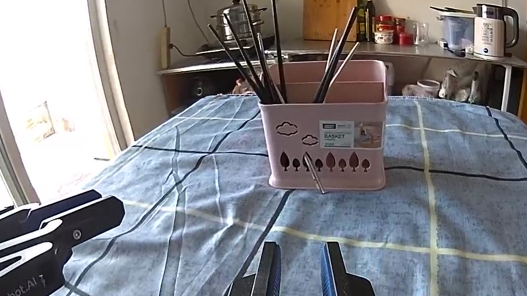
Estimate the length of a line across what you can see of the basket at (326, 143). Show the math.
Actual span ≈ 13.8 cm
Edge pixels: (263, 127), (384, 124)
Span in pixels = sqrt((384 - 263)^2 + (127 - 124)^2) = 121 px
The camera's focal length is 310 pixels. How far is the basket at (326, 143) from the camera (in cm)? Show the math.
Depth = focal length * actual span / span in pixels = 310 * 13.8 / 121 = 35.4 cm
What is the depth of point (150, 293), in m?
0.251
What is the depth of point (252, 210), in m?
0.355
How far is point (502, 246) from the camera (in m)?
0.256
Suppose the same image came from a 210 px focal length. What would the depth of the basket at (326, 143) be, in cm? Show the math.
Depth = focal length * actual span / span in pixels = 210 * 13.8 / 121 = 24.0 cm
